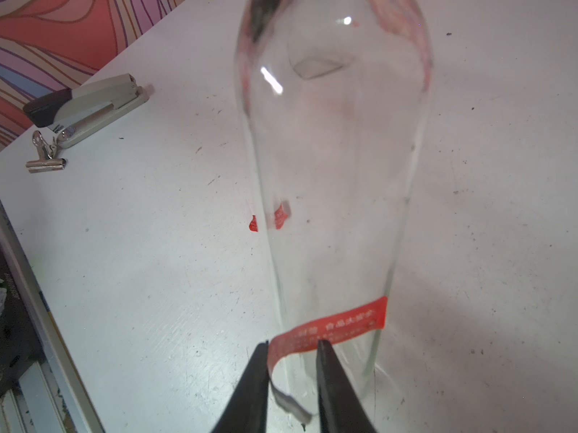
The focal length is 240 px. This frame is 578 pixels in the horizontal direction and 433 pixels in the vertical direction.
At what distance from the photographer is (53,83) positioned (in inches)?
18.18

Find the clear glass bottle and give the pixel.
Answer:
[335, 169]

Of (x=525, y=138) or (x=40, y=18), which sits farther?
(x=40, y=18)

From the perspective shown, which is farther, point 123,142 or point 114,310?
point 123,142

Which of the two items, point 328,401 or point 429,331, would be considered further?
point 429,331

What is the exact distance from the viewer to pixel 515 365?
171 mm

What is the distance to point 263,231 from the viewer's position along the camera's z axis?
256mm

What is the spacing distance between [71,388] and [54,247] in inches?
6.50

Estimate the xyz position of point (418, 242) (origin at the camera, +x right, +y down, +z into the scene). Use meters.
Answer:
(0.119, 0.022, 0.219)

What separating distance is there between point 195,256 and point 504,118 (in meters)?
0.357

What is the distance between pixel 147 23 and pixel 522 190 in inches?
27.66

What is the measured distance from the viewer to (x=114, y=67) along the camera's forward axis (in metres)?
0.462

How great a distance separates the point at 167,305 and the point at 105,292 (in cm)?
8.0

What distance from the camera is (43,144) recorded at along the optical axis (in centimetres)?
36.5

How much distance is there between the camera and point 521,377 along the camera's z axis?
0.551 ft

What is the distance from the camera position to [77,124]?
1.247 ft

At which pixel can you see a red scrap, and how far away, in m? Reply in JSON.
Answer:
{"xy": [252, 224], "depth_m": 0.262}

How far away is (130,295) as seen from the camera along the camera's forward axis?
26.1 cm

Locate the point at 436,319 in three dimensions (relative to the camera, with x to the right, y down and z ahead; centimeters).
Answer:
(11.9, 7.8, 19.2)
